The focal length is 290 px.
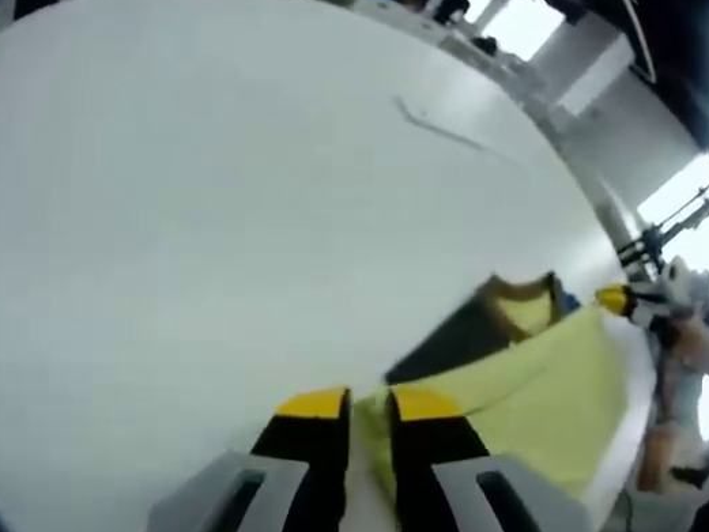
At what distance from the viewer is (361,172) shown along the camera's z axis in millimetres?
218

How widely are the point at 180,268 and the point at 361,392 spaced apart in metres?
0.110

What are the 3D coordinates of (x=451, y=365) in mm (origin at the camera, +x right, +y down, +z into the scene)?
(57, 59, 158)

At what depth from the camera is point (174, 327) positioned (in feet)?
0.367

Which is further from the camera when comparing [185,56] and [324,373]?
[185,56]

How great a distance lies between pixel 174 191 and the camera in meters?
0.141

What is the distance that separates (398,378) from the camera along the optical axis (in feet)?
0.464

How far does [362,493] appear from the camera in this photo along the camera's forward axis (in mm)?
108

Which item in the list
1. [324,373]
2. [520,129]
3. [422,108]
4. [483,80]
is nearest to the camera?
[324,373]

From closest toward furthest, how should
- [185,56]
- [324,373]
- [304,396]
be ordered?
[304,396]
[324,373]
[185,56]

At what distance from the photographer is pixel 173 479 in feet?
0.257

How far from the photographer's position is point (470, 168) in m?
0.314

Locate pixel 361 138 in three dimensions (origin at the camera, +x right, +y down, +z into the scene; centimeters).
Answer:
(0.5, -11.5, 24.2)

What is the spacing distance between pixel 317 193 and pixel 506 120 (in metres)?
0.637

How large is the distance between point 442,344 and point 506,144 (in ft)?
1.522

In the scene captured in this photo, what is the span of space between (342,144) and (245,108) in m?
0.088

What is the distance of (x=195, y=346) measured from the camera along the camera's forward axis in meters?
0.113

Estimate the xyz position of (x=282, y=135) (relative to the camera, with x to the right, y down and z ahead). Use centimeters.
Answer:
(-5.5, -9.9, 20.0)

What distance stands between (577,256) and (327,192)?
0.431m

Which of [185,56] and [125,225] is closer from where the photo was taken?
[125,225]

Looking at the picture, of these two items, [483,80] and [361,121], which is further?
[483,80]

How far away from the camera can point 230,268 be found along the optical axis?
0.138 metres

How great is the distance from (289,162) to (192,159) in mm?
68
